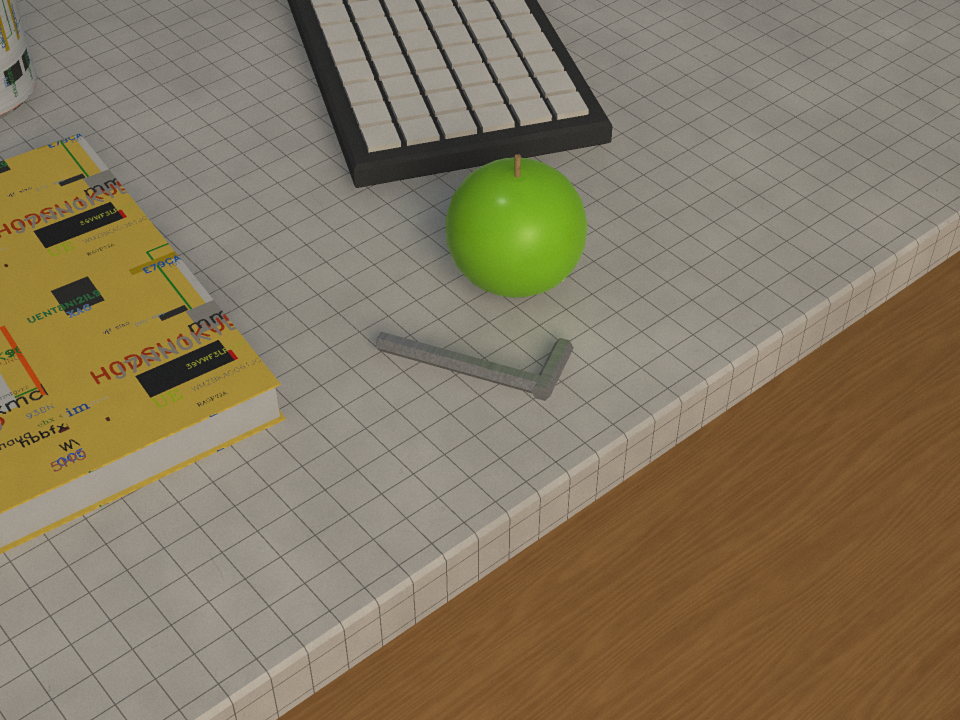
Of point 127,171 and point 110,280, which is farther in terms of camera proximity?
point 127,171

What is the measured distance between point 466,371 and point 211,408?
106 millimetres

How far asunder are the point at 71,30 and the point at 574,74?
0.924ft

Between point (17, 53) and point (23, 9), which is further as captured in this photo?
point (23, 9)

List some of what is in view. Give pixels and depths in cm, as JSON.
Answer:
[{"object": "hex key", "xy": [481, 366], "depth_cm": 57.1}]

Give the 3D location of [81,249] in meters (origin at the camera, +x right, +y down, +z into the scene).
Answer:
(-0.173, -0.048, 0.602)

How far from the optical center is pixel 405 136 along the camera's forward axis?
2.187ft

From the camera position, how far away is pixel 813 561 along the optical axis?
1507 millimetres

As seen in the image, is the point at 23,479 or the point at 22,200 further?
the point at 22,200

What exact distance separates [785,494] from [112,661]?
119.2 centimetres

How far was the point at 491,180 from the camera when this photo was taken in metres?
0.580

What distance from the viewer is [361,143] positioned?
2.191 ft

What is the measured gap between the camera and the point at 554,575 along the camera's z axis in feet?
4.903

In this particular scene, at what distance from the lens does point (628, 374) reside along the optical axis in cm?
57.8

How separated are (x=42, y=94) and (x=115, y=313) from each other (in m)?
0.205

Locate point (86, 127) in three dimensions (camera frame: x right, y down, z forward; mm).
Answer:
(-199, -118, 701)

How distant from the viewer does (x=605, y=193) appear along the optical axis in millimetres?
663

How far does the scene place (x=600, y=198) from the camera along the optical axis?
66.0 centimetres
